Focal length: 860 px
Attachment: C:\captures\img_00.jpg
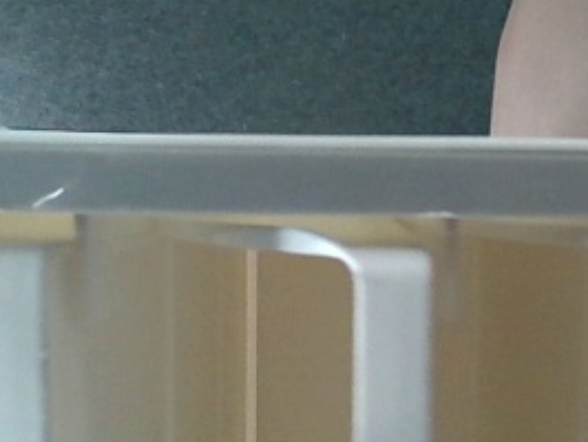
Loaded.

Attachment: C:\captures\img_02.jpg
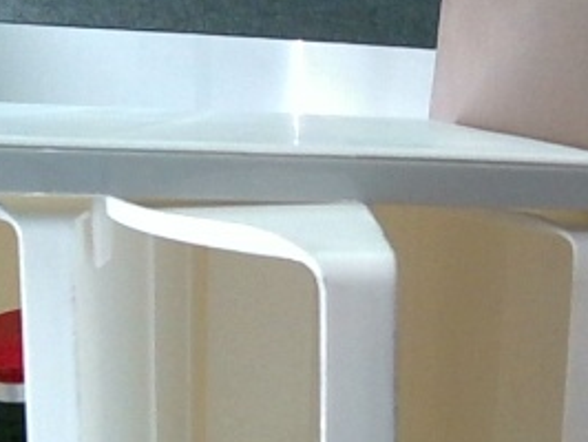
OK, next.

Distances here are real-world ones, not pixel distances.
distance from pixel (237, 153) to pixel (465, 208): 53 mm
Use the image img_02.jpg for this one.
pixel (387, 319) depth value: 144 mm
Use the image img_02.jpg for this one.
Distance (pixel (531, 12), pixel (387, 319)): 269 mm
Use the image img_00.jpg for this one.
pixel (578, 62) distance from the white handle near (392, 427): 275 mm
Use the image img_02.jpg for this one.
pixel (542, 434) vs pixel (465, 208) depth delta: 35 mm
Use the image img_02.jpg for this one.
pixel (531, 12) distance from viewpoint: 372 mm
